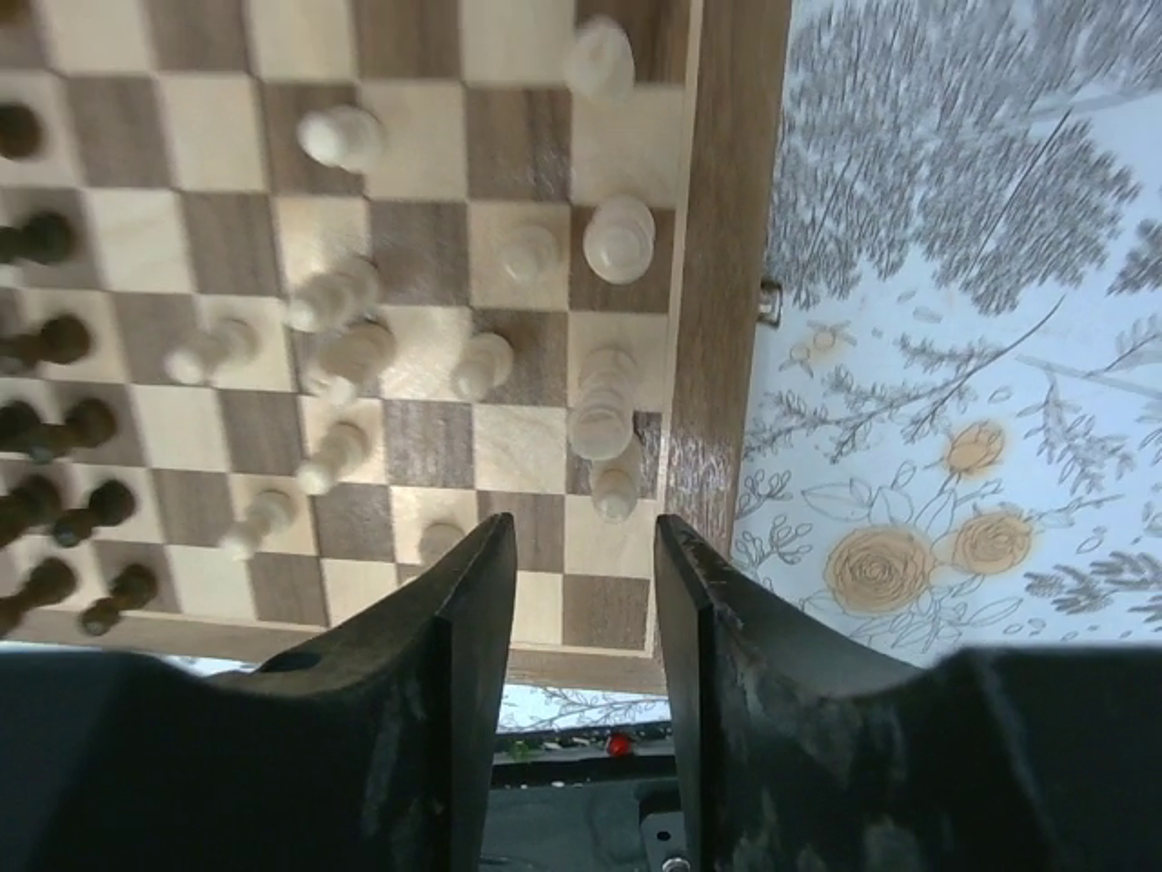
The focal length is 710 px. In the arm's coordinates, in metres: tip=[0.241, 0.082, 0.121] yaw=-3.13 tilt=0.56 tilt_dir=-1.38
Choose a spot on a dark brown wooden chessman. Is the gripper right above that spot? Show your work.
Dark brown wooden chessman: at (49, 582)
Where the gripper would land: (612, 423)
Gap right in the image: about -0.206 m
Gap up in the image: about -0.061 m
Image right, in the arm's axes = (cos(yaw), sin(yaw)) = (cos(-3.13), sin(-3.13)) = (-1.000, -0.012)
Image up, in the arm's axes = (-sin(yaw), cos(yaw)) = (0.012, -1.000)
Move = gap right * image right + gap up * image up = -0.206 * (-1.000, -0.012) + (-0.061) * (0.012, -1.000) = (0.205, 0.063) m
New position = tip + move = (0.241, 0.082) + (0.205, 0.063) = (0.446, 0.145) m
Distance to move = sqrt(0.205^2 + 0.063^2) = 0.214 m
Lined up (within 0.02 m)? 0.214 >= 0.02, so no
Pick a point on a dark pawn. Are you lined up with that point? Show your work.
Dark pawn: at (111, 504)
Where the gripper would land: (612, 423)
Gap right in the image: about -0.172 m
Gap up in the image: about -0.029 m
Image right, in the arm's axes = (cos(yaw), sin(yaw)) = (cos(-3.13), sin(-3.13)) = (-1.000, -0.012)
Image up, in the arm's axes = (-sin(yaw), cos(yaw)) = (0.012, -1.000)
Move = gap right * image right + gap up * image up = -0.172 * (-1.000, -0.012) + (-0.029) * (0.012, -1.000) = (0.172, 0.031) m
New position = tip + move = (0.241, 0.082) + (0.172, 0.031) = (0.413, 0.113) m
Distance to move = sqrt(0.172^2 + 0.031^2) = 0.175 m
Lined up (within 0.02 m)? 0.175 >= 0.02, so no
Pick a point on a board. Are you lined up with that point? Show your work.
Board: at (171, 104)
Where the gripper would land: (612, 423)
Gap right in the image: about -0.124 m
Gap up in the image: about 0.095 m
Image right, in the arm's axes = (cos(yaw), sin(yaw)) = (cos(-3.13), sin(-3.13)) = (-1.000, -0.012)
Image up, in the arm's axes = (-sin(yaw), cos(yaw)) = (0.012, -1.000)
Move = gap right * image right + gap up * image up = -0.124 * (-1.000, -0.012) + 0.095 * (0.012, -1.000) = (0.125, -0.094) m
New position = tip + move = (0.241, 0.082) + (0.125, -0.094) = (0.366, -0.012) m
Distance to move = sqrt(0.125^2 + (-0.094)^2) = 0.156 m
Lined up (within 0.02 m)? 0.156 >= 0.02, so no
